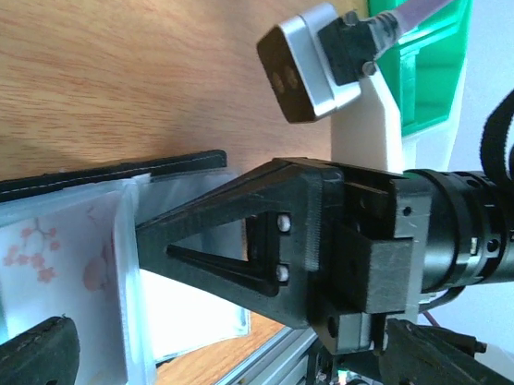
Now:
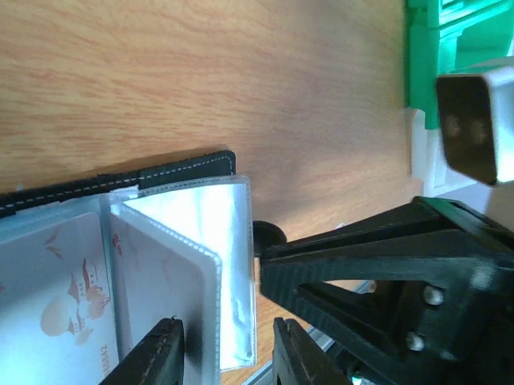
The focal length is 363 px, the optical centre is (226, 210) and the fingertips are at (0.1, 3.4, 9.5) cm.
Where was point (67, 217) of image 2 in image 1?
[101, 193]
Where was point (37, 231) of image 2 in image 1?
[81, 202]
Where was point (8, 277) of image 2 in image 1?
[63, 237]
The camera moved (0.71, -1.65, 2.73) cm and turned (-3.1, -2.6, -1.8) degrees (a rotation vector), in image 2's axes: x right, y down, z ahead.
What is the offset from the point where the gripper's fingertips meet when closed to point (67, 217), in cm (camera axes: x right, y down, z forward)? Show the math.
Match in image 1: (101, 193)
Lens distortion: small
With the camera's turn undone = (101, 193) rotated by (3.1, 2.6, 1.8) degrees = (120, 170)
Disparity in x = 120 - 67 = 53 px
Pixels from centre = 120 - 226 = -106 px
Depth = (focal length * move right - pixels from centre * move ahead) / disparity = (363 * 0.71 - (-106) * 2.73) / 53 = (257.73 - (-289.38)) / 53 = 547.11 / 53 = 10.3 cm
Right of the camera = (x - centre x) * depth / focal length = (67 - 226) * 10.3 / 363 = -4.5 cm
Down from the camera = (y - centre y) * depth / focal length = (217 - 210) * 10.3 / 363 = 0.2 cm
From the fingertips = (right, down, depth) - fingertips = (-4.5, 0.2, 10.3) - (0.1, 3.4, 9.5) = (-4.6, -3.2, 0.8) cm
If I closed now, would that point be between the fingertips? no
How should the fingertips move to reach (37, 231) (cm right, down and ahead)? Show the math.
Match in image 1: (81, 202)
Lens distortion: small
With the camera's turn undone = (81, 202) rotated by (3.1, 2.6, 1.8) degrees = (100, 178)
Disparity in x = 100 - 37 = 63 px
Pixels from centre = 100 - 226 = -126 px
Depth = (focal length * move right - pixels from centre * move ahead) / disparity = (363 * 0.71 - (-126) * 2.73) / 63 = (257.73 - (-343.98)) / 63 = 601.71 / 63 = 9.6 cm
Right of the camera = (x - centre x) * depth / focal length = (37 - 226) * 9.6 / 363 = -5.0 cm
Down from the camera = (y - centre y) * depth / focal length = (231 - 210) * 9.6 / 363 = 0.6 cm
From the fingertips = (right, down, depth) - fingertips = (-5.0, 0.6, 9.6) - (0.1, 3.4, 9.5) = (-5.1, -2.8, 0.1) cm
If I closed now, would that point be between the fingertips? no
